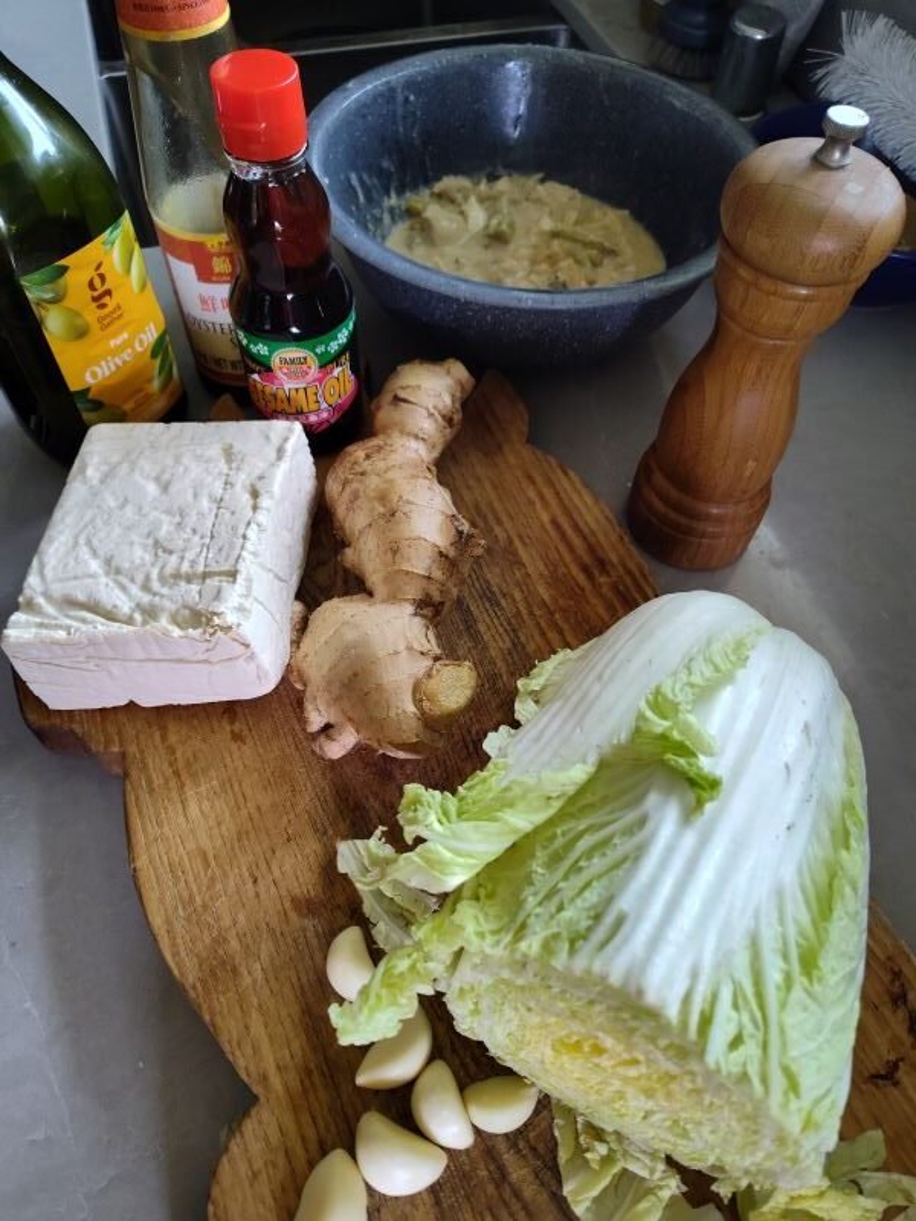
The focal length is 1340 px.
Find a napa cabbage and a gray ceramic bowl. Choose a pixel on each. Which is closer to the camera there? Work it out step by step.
Napa cabbage: pixel (648, 904), depth ≈ 39.0 cm
Gray ceramic bowl: pixel (527, 135), depth ≈ 63.6 cm
Depths: 39.0 < 63.6
Closer to the camera: napa cabbage
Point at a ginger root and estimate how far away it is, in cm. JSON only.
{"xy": [400, 577], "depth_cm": 50.0}
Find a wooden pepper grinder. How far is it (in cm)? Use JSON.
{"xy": [762, 335], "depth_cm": 45.8}
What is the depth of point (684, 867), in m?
0.395
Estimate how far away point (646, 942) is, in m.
0.382
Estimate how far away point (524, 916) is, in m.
0.395
